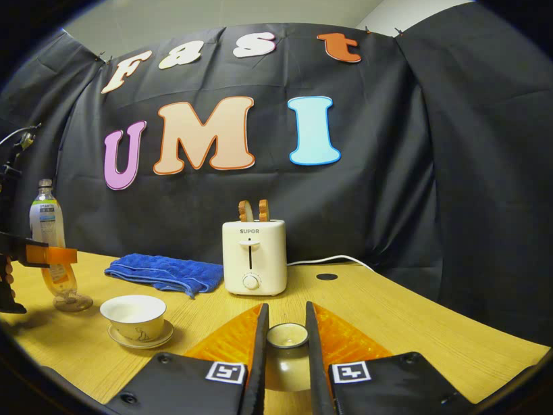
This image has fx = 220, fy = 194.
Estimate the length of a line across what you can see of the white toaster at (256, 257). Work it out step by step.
Actual size ≈ 13.5 cm
Edges: (222, 259), (285, 257)
Size in the image = √((285 - 222)² + (259 - 257)²) = 63 px
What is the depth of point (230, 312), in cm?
34.9
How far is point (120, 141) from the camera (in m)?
0.739
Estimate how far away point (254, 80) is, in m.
0.738
